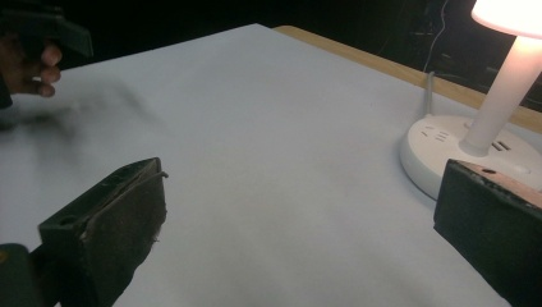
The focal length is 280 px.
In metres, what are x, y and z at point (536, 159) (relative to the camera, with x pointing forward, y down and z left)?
(0.246, 0.004, -0.237)

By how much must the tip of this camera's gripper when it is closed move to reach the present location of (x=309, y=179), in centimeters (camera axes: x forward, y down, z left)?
(16.1, 1.7, -3.0)

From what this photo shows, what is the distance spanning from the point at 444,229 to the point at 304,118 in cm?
28.0

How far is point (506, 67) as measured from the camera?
0.205 m

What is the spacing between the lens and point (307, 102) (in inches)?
14.92

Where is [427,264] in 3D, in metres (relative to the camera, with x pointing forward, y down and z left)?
(0.207, 0.082, -0.118)

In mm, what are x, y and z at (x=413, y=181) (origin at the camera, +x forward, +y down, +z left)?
(262, 25, -136)

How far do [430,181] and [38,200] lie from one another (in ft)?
1.179

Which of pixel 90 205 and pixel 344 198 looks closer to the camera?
pixel 90 205

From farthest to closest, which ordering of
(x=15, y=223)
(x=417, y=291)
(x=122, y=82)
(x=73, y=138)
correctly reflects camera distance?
(x=122, y=82), (x=73, y=138), (x=15, y=223), (x=417, y=291)

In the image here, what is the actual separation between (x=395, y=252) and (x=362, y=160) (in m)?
0.105

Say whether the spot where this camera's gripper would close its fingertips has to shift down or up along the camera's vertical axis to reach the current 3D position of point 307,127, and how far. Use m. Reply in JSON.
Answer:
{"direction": "up", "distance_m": 0.041}

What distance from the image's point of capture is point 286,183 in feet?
0.888

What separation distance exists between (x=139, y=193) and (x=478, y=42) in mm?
2157

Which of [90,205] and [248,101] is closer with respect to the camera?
[90,205]

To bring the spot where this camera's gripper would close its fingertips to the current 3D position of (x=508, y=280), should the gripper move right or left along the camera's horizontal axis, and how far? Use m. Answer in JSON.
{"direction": "right", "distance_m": 0.045}

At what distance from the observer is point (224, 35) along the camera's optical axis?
58.3 centimetres

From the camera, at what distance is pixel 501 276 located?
64mm

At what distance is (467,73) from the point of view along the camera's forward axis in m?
1.779

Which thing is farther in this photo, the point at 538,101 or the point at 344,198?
the point at 538,101

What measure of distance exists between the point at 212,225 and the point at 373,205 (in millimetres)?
143

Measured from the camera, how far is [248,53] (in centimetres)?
50.9

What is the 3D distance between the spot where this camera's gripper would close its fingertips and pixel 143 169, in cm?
5.6

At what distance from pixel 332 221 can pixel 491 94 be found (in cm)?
16.4

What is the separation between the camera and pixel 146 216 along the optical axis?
77 mm

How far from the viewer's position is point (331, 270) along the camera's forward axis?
0.205 meters

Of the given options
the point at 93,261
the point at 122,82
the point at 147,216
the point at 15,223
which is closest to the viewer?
the point at 93,261
